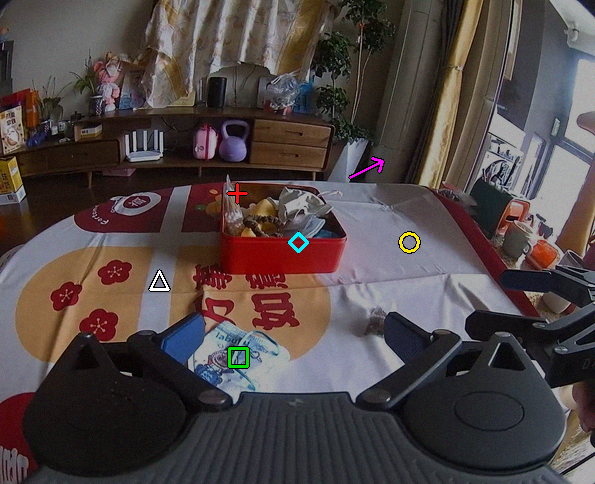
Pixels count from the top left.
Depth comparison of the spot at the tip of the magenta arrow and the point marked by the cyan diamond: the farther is the spot at the tip of the magenta arrow.
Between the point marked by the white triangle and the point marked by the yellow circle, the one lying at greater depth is the point marked by the yellow circle.
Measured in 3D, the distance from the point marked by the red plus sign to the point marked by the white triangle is 22.6 centimetres.
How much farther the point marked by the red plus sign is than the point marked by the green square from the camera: 23.9 centimetres.
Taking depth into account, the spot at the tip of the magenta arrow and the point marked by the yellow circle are 148.7 centimetres apart.
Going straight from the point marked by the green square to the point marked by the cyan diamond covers 17.3 centimetres.
